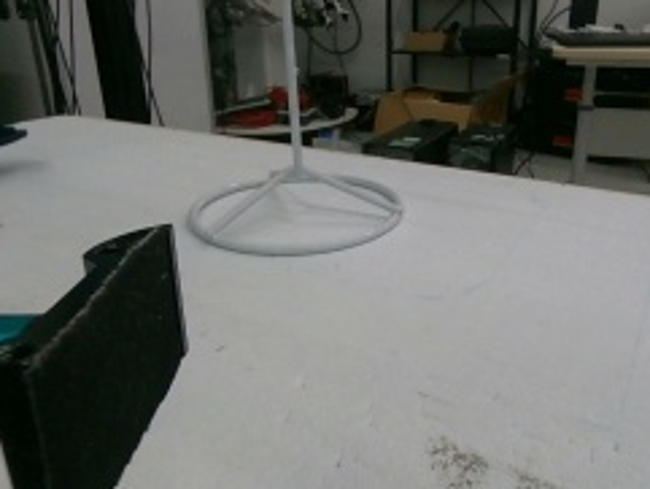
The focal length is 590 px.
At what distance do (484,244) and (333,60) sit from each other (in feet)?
10.72

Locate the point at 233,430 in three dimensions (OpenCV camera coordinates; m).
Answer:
(-0.030, 0.062, 0.198)

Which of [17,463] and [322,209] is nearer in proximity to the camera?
[17,463]

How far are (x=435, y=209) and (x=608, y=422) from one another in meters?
0.21

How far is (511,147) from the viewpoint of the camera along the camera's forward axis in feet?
6.11

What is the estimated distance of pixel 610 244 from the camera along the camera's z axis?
0.32 m

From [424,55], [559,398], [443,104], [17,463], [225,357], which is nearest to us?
[17,463]

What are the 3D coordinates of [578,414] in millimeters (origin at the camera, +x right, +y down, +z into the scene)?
(86, 58, 195)

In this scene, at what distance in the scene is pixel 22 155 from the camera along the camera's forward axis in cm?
55.1

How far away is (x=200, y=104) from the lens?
225.1 centimetres

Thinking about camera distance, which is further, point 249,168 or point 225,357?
point 249,168

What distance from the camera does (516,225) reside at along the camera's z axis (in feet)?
1.14

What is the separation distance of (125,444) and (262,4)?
9.560 ft

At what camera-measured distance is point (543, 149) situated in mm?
2686

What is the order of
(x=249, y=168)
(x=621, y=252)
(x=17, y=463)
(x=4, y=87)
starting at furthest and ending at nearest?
1. (x=4, y=87)
2. (x=249, y=168)
3. (x=621, y=252)
4. (x=17, y=463)

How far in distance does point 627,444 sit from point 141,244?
6.57 inches

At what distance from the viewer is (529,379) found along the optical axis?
0.699 feet

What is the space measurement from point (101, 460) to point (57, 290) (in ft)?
0.82

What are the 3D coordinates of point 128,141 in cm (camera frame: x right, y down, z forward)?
(-19.0, -10.0, 58.2)

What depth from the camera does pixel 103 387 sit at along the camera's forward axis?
74mm

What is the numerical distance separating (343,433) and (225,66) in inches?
115.26

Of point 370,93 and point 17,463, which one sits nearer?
point 17,463

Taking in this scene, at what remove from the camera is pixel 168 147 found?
561mm
